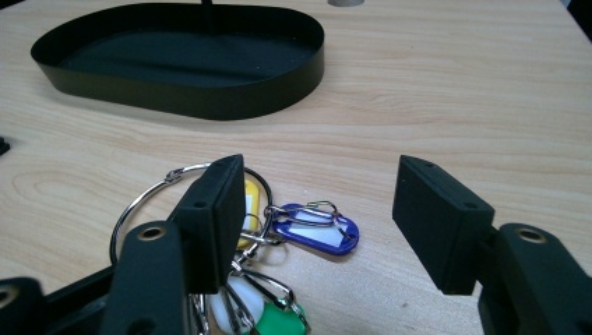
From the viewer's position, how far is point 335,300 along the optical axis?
0.451 feet

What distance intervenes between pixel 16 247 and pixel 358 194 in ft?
0.641

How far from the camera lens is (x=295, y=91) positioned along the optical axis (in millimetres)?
239

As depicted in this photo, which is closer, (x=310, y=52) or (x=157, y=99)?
(x=157, y=99)

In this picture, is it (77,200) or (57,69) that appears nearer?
(77,200)

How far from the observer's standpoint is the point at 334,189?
18.3 cm

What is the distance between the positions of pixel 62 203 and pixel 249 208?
0.122 meters

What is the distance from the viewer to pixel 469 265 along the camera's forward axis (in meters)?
0.074

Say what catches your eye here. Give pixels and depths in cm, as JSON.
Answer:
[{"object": "keys", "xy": [317, 232], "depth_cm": 15.7}]

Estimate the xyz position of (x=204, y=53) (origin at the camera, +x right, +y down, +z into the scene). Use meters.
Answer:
(-0.098, -0.122, 0.325)

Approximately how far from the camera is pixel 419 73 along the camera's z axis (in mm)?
268

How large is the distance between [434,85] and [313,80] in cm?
10.2

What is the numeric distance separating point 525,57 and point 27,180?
0.415 meters

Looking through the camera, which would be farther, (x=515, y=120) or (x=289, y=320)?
(x=515, y=120)

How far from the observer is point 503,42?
30.0cm

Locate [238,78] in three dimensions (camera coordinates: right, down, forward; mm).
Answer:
(-54, -83, 285)

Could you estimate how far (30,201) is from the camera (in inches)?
7.57

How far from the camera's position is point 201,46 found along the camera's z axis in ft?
1.101
